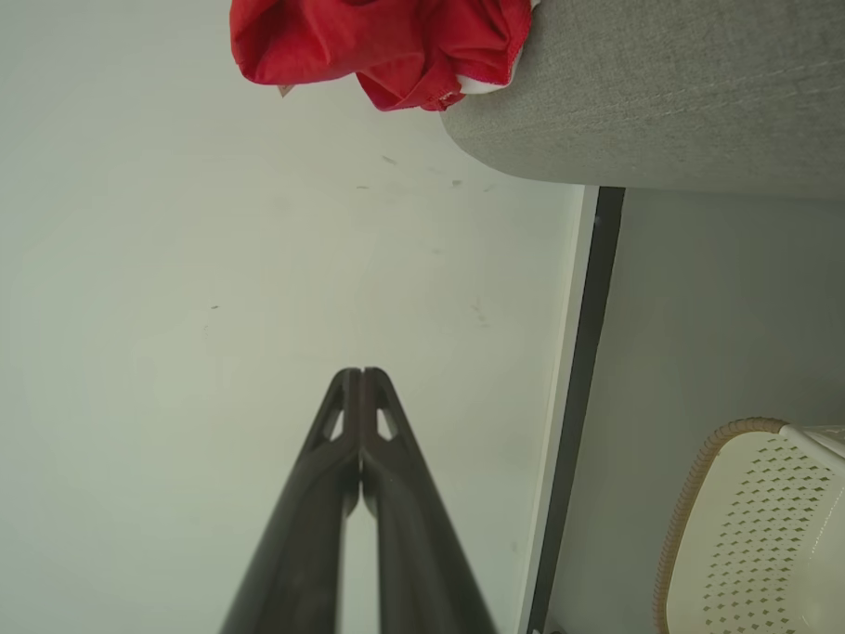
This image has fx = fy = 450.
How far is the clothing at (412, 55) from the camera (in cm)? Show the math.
Real span ≈ 14.9 cm
Edges: (233, 55), (517, 55)
Span in the image = 517 - 233 = 284 px
Distance from the camera = focal length * real span / span in the image = 450 * 14.9 / 284 = 23.6 cm
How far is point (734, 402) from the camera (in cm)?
49.6
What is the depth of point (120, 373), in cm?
63.9
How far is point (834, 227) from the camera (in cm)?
37.8
